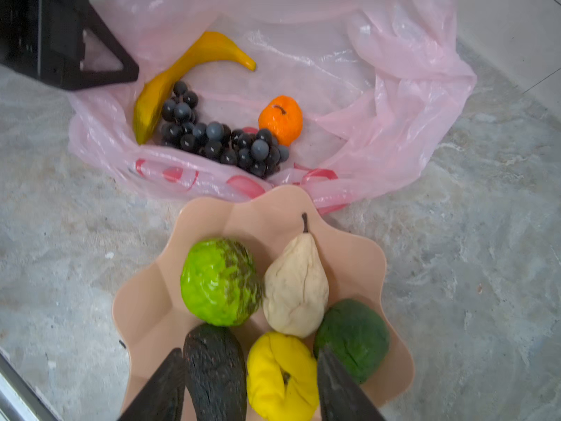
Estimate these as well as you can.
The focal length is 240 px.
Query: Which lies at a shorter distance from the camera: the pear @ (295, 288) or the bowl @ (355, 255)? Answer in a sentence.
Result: I'd say the pear.
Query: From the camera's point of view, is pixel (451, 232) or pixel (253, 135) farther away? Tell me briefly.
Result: pixel (451, 232)
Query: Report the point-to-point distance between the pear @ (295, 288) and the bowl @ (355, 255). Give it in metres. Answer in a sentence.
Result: They're about 0.072m apart.
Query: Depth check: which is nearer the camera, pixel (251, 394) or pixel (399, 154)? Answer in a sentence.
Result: That's pixel (251, 394).
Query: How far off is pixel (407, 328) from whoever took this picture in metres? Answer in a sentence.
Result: Pixel (407, 328) sits about 0.290m away.
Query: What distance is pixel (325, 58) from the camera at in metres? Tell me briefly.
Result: Looks like 0.382m.
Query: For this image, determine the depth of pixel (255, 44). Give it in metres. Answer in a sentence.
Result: It's roughly 0.365m from the lens.
